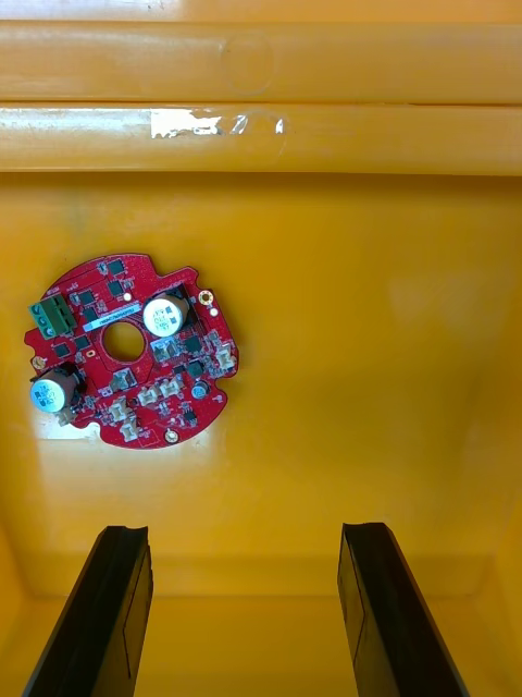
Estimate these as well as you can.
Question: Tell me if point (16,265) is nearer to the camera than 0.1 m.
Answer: no

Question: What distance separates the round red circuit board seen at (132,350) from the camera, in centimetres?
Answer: 19.2 cm

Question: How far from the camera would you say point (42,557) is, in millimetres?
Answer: 266 mm

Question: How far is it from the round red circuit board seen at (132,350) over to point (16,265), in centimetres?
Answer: 6.0 cm

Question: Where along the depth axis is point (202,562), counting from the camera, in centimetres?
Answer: 26.5 cm

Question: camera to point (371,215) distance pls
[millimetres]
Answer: 170 mm

